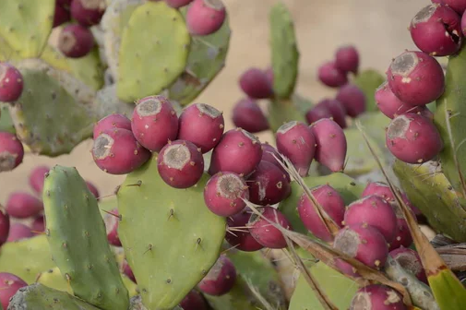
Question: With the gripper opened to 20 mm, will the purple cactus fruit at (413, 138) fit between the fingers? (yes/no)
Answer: no

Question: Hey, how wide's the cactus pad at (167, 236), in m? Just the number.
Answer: 0.092

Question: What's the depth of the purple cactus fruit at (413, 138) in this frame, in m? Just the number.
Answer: 1.030

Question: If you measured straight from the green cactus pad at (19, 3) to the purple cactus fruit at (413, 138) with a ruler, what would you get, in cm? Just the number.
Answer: 65.1

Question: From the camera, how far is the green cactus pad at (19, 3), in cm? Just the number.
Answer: 151.6

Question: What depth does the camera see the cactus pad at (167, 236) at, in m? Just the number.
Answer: 1.085

